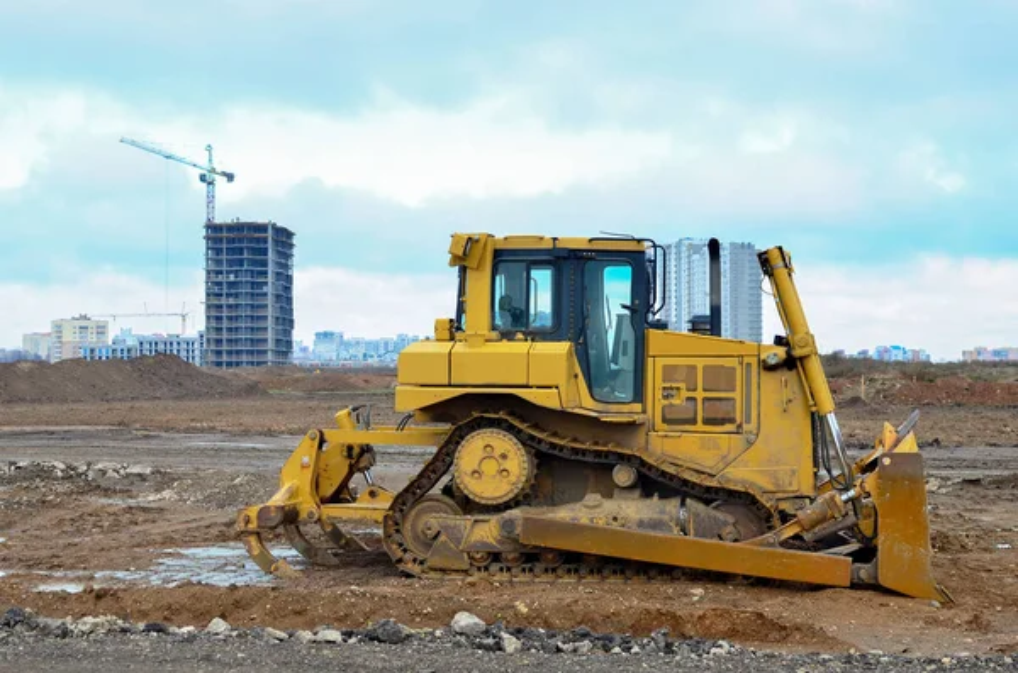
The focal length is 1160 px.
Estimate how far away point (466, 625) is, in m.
8.652
